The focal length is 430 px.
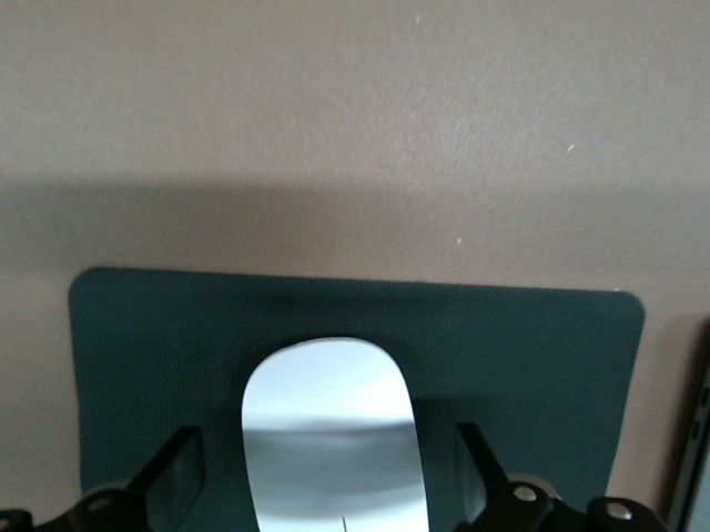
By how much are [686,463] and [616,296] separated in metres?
0.08

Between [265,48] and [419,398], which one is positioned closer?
[265,48]

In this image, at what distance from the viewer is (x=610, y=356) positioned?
0.16 meters

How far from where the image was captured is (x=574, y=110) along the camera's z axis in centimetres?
14.3

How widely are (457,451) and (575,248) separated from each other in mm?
82

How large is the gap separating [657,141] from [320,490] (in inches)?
6.59

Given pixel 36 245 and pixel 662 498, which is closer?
pixel 36 245

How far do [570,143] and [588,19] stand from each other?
0.126ft

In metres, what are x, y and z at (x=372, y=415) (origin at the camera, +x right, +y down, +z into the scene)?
(0.005, 0.049, 0.146)

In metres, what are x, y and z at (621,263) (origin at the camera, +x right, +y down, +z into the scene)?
(0.096, -0.003, 0.156)

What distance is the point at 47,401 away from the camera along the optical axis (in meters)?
0.15

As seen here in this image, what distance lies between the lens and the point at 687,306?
0.16m

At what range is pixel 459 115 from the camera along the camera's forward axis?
0.14m

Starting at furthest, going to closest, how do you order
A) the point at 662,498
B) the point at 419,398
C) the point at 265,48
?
the point at 662,498
the point at 419,398
the point at 265,48

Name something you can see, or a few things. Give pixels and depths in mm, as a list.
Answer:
- mouse (333, 427): 145 mm
- mat (533, 355): 161 mm

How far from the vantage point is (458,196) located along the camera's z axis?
5.73 inches

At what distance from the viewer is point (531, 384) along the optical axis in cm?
16.3

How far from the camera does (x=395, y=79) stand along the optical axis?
136mm
